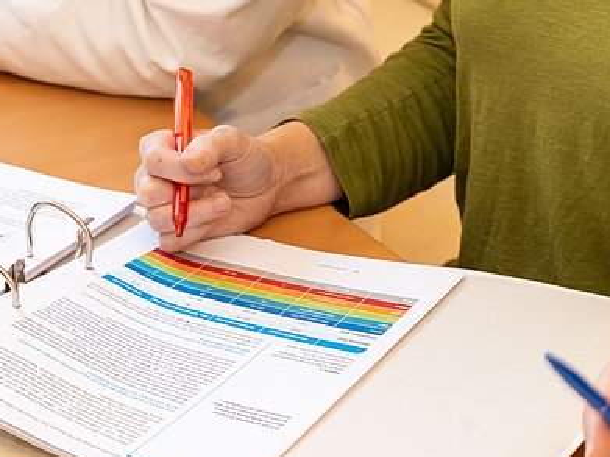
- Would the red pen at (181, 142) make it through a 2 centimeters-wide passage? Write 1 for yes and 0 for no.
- 1
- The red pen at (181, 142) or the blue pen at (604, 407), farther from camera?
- the red pen
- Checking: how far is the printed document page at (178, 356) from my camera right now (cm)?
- around 122 centimeters
